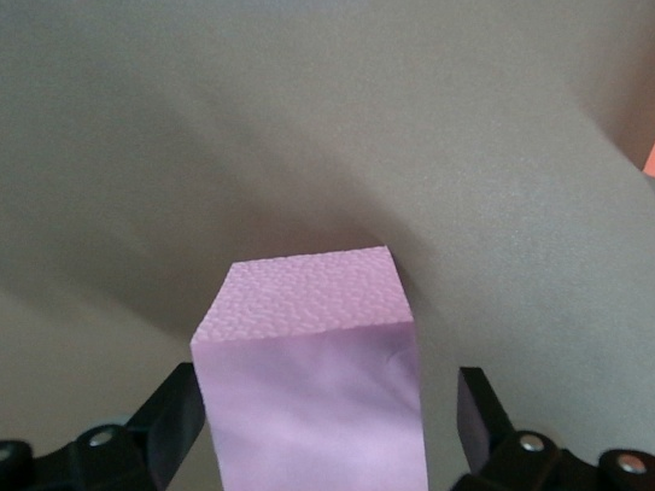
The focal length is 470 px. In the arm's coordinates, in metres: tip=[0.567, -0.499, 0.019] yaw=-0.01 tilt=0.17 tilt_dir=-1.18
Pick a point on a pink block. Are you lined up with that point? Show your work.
Pink block: at (310, 380)
Going straight down, the gripper lands at: (331, 393)
Offset right in the image ≈ -0.004 m
Offset up in the image ≈ 0.028 m
Image right, in the arm's axes = (cos(yaw), sin(yaw)) = (cos(-0.01), sin(-0.01)) = (1.000, -0.010)
Image up, in the arm's axes = (-sin(yaw), cos(yaw)) = (0.010, 1.000)
Move = offset right * image right + offset up * image up = -0.004 * (1.000, -0.010) + 0.028 * (0.010, 1.000) = (-0.004, 0.028) m
Goal = tip + move = (0.567, -0.499) + (-0.004, 0.028) = (0.563, -0.471) m
Distance to move = sqrt((-0.004)^2 + 0.028^2) = 0.028 m
Lined up (within 0.02 m)? 0.028 >= 0.02, so no
